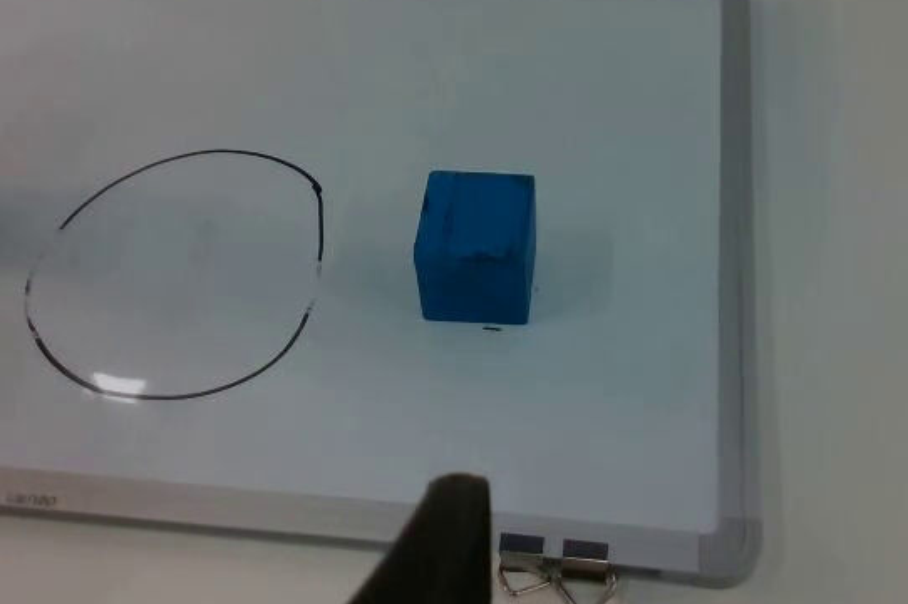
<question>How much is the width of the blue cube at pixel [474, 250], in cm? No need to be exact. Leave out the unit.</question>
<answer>5</answer>
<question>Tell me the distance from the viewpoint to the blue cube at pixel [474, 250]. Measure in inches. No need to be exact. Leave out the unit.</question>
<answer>17</answer>
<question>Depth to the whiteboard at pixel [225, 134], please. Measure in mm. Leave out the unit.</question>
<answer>571</answer>
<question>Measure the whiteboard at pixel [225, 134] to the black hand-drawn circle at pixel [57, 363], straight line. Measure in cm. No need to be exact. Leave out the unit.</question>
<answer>16</answer>
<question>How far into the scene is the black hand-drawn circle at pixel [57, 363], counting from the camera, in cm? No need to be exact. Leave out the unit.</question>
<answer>47</answer>
